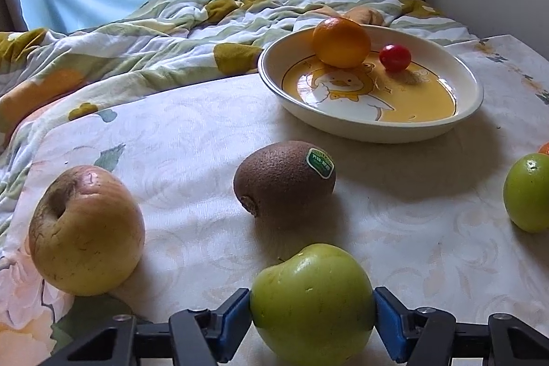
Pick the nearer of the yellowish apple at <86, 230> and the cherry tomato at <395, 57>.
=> yellowish apple
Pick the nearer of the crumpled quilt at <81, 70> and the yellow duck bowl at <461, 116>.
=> yellow duck bowl
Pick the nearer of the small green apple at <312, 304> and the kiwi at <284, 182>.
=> small green apple
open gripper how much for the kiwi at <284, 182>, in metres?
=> 0.059
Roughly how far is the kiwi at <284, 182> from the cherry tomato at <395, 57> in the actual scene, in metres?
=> 0.211
